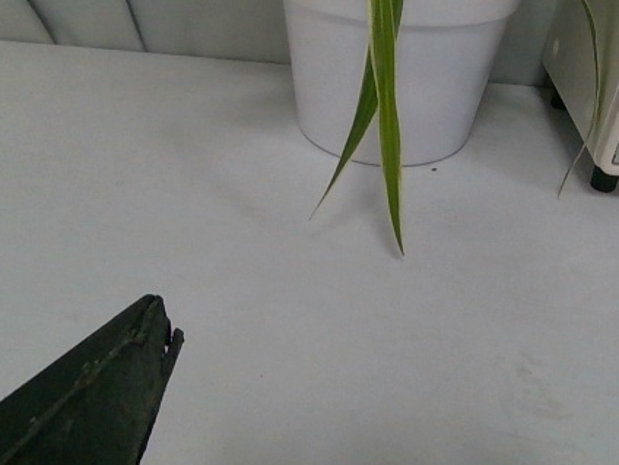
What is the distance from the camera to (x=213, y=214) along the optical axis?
0.368 m

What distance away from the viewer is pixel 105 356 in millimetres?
82

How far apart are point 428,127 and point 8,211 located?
0.905 feet

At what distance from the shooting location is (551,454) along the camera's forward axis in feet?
0.770

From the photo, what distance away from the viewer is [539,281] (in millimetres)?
322

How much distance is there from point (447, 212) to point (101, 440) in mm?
320

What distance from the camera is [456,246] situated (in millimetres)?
346

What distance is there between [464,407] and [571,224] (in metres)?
0.174

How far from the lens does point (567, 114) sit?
0.497m

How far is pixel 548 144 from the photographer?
0.456 meters

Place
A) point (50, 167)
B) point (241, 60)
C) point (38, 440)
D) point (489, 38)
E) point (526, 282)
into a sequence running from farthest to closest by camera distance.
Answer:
point (241, 60) > point (50, 167) > point (489, 38) > point (526, 282) > point (38, 440)

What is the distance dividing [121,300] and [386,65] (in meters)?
0.178

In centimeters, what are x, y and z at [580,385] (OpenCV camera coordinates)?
(12.5, 7.0, 26.3)

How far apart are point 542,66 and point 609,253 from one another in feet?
0.811

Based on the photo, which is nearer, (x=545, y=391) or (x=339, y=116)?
(x=545, y=391)

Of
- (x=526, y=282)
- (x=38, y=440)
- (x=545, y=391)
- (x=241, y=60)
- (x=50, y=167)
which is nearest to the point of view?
(x=38, y=440)

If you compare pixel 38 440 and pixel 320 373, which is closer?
pixel 38 440

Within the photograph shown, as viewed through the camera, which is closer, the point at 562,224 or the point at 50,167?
the point at 562,224

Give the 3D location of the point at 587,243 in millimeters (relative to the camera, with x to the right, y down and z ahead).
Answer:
(173, 7, 352)

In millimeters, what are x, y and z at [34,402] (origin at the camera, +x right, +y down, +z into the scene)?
(-33, 21, 73)

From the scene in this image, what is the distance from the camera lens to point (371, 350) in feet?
0.916

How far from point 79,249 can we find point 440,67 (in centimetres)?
24.3

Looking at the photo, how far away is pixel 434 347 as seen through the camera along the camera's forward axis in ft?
0.920
